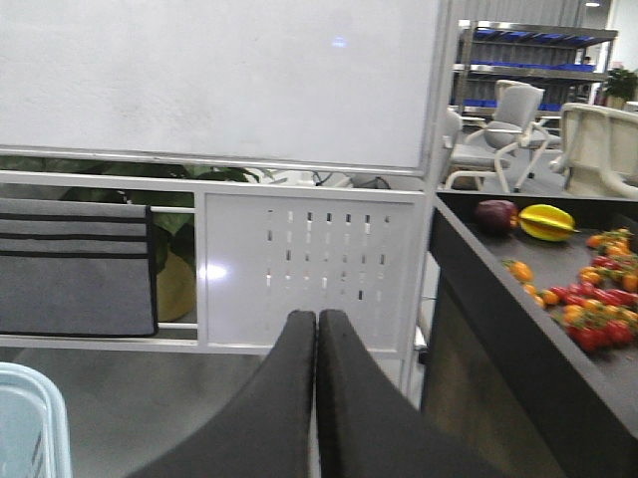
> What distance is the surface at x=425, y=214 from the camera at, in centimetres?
approximately 98.1 centimetres
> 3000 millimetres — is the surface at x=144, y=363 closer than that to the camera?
yes
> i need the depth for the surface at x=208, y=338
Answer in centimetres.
approximately 108.8 centimetres
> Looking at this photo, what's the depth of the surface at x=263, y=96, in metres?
approximately 0.912 metres
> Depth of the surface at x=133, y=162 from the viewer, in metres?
approximately 1.003 metres
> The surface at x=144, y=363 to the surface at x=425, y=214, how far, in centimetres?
approximately 116.9 centimetres
